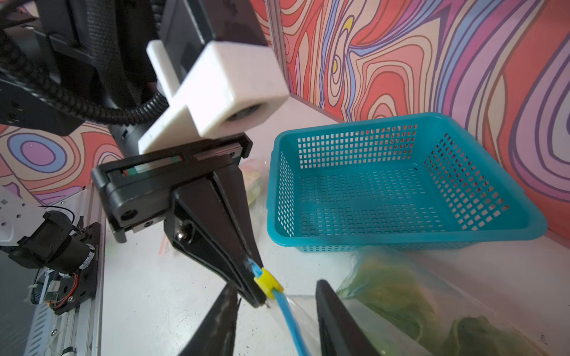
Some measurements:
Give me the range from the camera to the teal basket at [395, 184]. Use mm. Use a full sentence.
Relative to the camera, the teal basket at [395, 184] sits at a depth of 445 mm.
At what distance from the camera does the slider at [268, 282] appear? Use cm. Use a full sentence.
Seen from the camera, the slider at [268, 282] lies at a depth of 12.1 cm.
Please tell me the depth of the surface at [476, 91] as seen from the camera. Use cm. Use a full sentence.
The z-distance from the camera to the surface at [476, 91] is 35.2 cm.
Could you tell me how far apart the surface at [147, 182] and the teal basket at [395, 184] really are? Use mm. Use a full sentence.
The 3D distance between the surface at [147, 182] and the teal basket at [395, 184] comes to 477 mm.
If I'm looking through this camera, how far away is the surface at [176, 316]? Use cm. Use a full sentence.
The surface at [176, 316] is at a depth of 35.1 cm.
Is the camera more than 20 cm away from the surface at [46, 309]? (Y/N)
Y
